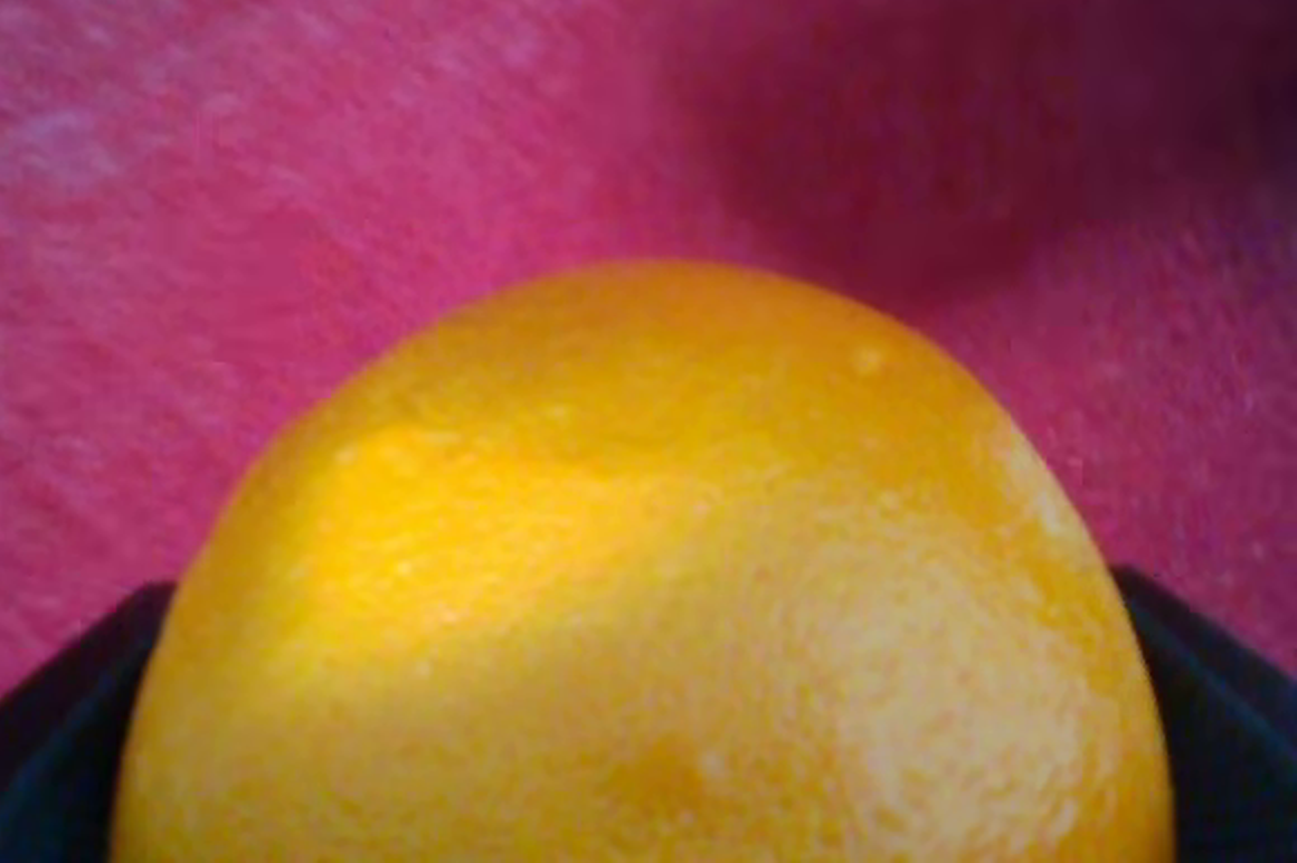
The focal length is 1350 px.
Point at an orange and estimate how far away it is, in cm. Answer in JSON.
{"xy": [649, 573], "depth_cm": 7.7}
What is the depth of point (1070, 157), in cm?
22.2
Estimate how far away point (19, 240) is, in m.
0.221
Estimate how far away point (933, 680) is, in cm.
7.6
